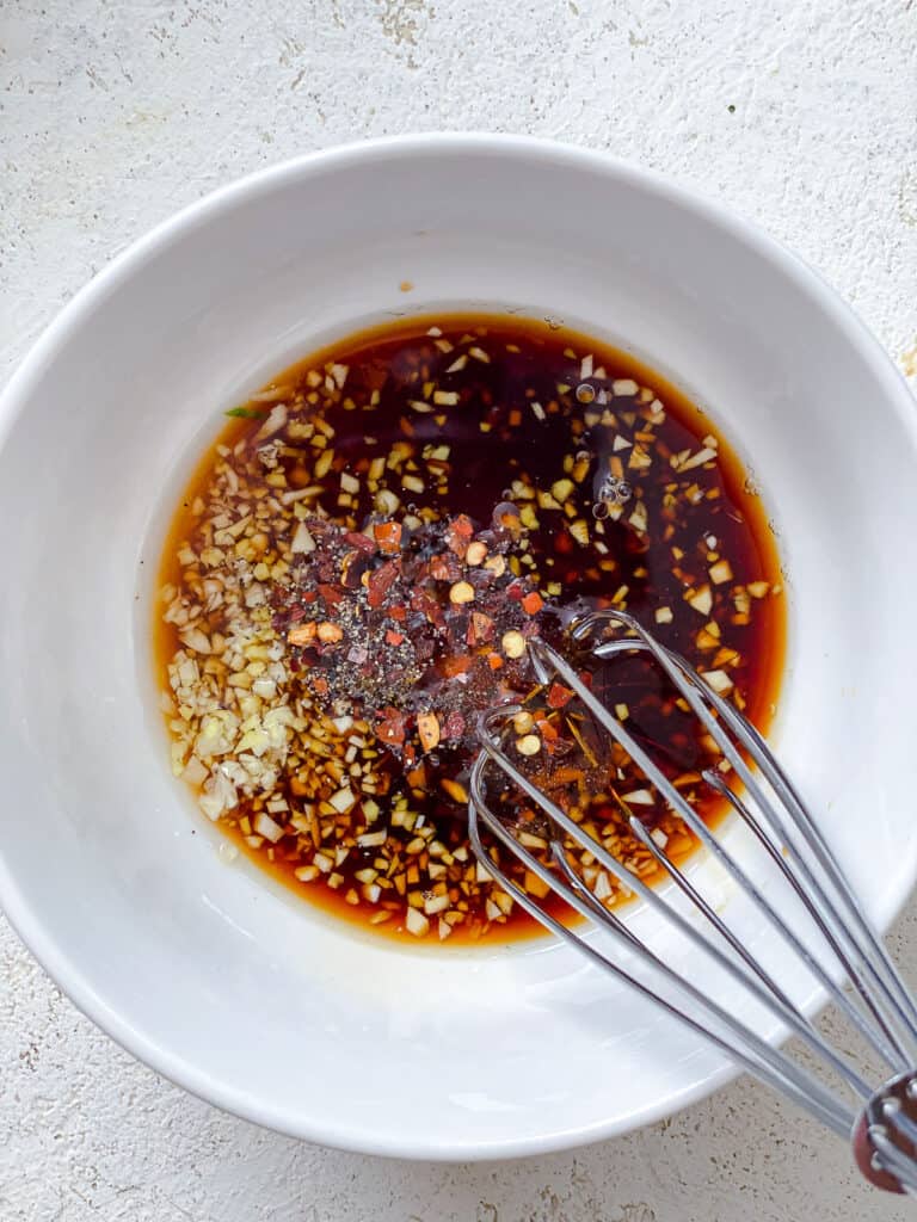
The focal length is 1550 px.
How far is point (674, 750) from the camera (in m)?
0.255
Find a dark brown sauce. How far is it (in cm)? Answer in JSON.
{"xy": [566, 569], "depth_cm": 25.2}
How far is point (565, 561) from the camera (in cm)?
25.2
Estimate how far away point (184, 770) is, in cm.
25.5
